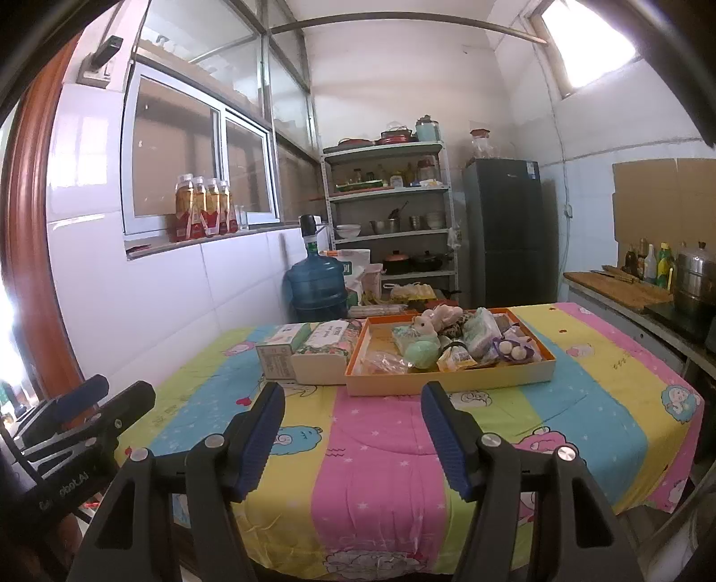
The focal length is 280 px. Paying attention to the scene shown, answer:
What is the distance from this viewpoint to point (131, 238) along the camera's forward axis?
47.6 cm

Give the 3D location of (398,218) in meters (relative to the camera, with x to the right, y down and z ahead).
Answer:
(0.371, -0.794, 2.201)

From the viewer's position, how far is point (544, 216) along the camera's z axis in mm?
1698

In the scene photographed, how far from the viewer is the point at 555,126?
1323 mm

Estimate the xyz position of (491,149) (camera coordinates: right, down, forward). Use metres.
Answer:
(1.190, -1.421, 1.863)

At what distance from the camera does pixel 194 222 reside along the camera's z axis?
0.62m

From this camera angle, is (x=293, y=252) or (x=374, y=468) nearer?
(x=374, y=468)

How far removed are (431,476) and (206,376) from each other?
44.3 centimetres

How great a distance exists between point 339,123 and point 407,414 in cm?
266.8

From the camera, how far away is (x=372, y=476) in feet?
0.77

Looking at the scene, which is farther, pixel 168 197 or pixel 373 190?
pixel 373 190

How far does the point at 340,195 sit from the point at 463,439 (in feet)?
7.28

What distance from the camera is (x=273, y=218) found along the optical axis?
137.4 cm

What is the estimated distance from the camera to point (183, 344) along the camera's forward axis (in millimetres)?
571

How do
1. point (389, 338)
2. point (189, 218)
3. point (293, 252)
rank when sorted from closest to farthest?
point (389, 338) → point (189, 218) → point (293, 252)

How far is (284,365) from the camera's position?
42.6 cm

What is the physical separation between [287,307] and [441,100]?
7.908 feet
